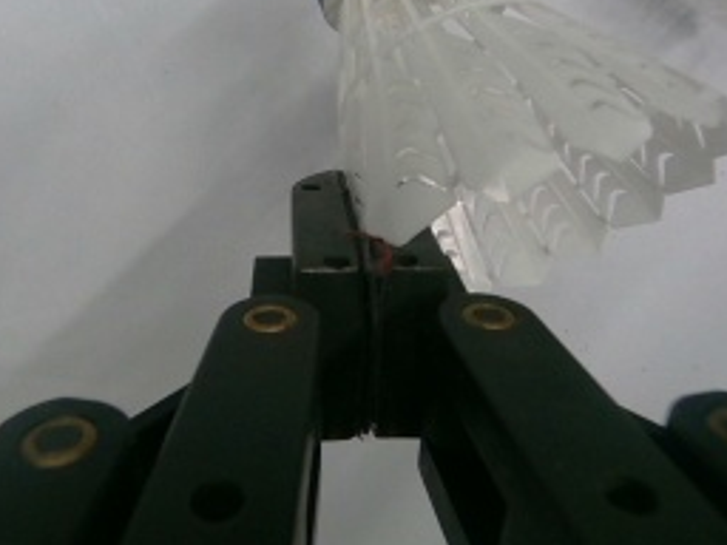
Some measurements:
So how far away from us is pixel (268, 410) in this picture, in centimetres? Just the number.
6.3
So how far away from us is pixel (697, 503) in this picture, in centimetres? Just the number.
5.5
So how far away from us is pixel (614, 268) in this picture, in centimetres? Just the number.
15.7
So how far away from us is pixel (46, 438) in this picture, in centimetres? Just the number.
5.8
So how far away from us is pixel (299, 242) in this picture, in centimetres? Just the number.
9.2
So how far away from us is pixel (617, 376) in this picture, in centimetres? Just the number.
15.4
